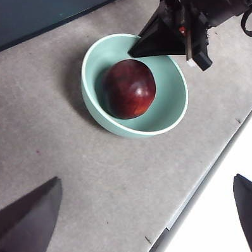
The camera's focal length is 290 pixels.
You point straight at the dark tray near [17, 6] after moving 6 in left and 3 in up.
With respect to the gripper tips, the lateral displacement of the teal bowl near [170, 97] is 1 in right.
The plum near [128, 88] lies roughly 7 in from the fingertips.
